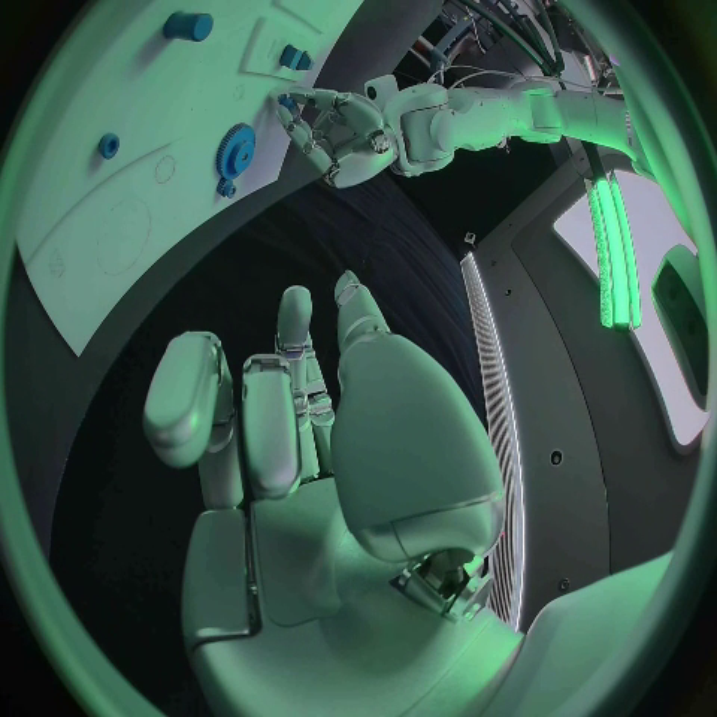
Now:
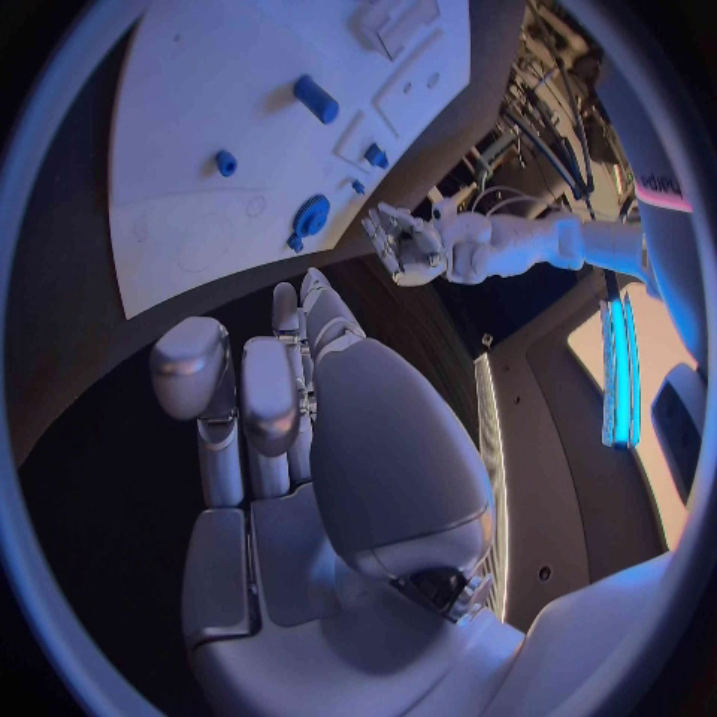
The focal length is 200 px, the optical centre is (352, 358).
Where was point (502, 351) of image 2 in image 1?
[487, 246]
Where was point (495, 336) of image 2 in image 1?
[478, 234]
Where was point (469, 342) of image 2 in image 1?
[452, 244]
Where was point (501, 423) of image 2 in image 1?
[494, 318]
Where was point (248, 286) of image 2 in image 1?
[192, 256]
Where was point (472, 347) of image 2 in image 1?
[456, 248]
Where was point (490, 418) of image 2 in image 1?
[484, 317]
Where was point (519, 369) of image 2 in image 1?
[506, 262]
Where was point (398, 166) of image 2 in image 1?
[329, 65]
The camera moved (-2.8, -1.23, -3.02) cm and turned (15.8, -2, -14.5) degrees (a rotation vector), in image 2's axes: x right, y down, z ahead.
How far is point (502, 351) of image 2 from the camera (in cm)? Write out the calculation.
In image 1: (487, 246)
Lens distortion: too large to triangulate
Estimated depth ~ 229.1 cm
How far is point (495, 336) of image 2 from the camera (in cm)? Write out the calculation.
In image 1: (478, 234)
Lens distortion: too large to triangulate
Estimated depth ~ 244.6 cm
